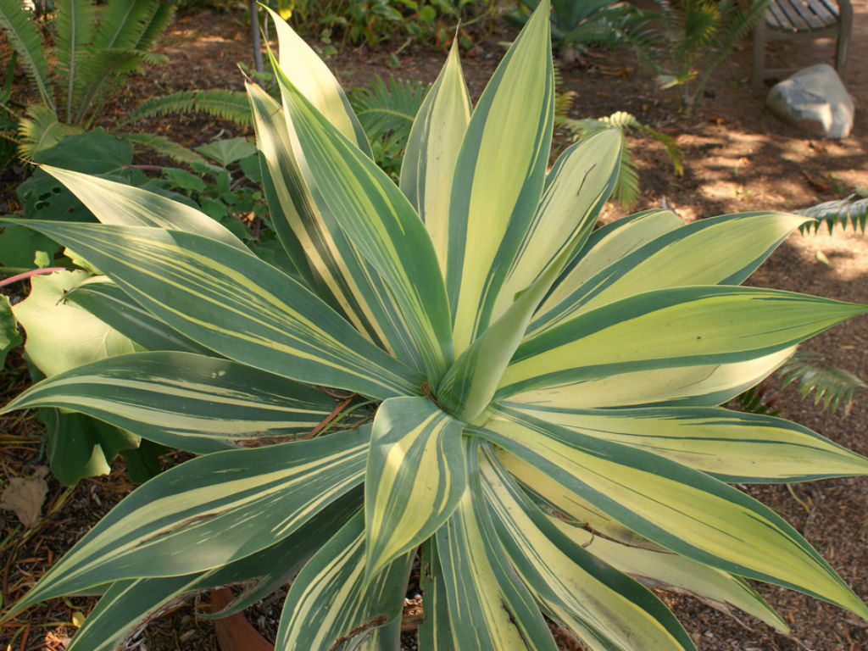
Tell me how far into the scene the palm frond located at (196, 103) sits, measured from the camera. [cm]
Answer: Approximately 221.1 cm.
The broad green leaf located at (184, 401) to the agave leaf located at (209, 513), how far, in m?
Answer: Looks like 0.138 m.
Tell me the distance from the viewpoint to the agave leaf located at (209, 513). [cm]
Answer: Around 104.1 cm.
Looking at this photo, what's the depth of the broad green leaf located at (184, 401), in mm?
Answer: Depth: 1091 mm.
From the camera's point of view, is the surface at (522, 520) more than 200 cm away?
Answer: No.
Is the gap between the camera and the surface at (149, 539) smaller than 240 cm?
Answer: Yes.
